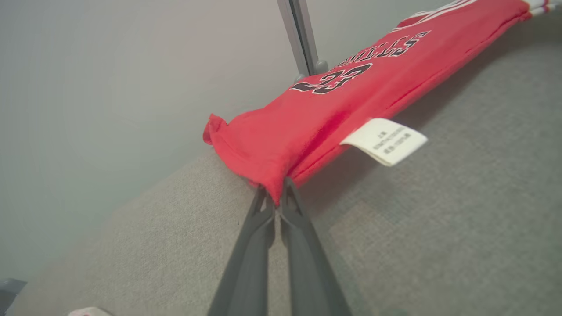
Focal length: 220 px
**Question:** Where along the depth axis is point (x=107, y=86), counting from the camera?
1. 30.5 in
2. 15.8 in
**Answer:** 2. 15.8 in

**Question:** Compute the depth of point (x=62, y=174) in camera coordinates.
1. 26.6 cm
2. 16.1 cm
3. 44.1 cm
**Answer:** 3. 44.1 cm

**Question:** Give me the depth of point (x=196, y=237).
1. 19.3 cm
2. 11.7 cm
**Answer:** 1. 19.3 cm

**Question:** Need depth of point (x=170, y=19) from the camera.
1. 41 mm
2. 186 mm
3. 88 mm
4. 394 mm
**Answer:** 4. 394 mm

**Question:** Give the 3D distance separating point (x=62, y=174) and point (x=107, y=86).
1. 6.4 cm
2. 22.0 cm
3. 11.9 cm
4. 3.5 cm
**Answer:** 2. 22.0 cm

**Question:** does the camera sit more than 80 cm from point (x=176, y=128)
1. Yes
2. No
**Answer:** 2. No

